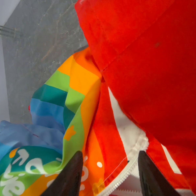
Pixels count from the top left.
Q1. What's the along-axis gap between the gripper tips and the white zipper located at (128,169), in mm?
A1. 9

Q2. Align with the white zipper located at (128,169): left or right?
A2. right

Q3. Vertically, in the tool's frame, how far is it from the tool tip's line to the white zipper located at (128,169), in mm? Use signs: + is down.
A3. +32

